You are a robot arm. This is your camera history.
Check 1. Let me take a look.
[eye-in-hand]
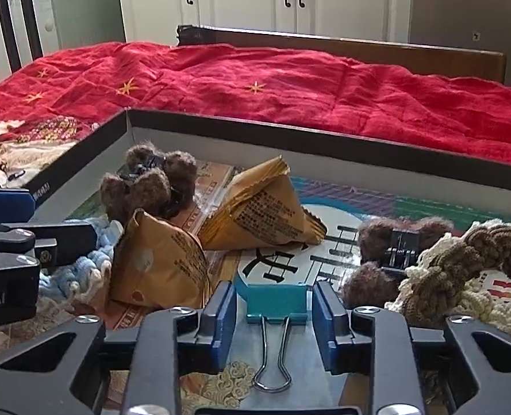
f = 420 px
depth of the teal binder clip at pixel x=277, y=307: 18 cm
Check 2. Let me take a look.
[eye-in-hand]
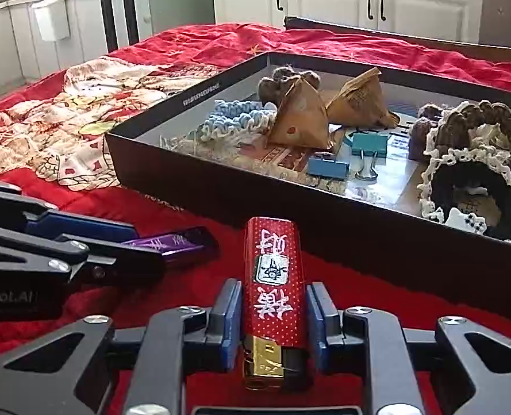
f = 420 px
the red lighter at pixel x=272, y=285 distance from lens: 14 cm
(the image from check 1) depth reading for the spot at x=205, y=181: 26 cm
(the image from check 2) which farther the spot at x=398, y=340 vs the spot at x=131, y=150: The spot at x=131, y=150
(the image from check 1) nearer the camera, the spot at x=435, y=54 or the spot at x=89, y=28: The spot at x=435, y=54
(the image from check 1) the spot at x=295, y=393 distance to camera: 15 cm
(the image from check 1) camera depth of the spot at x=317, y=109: 34 cm
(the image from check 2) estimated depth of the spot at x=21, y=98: 48 cm
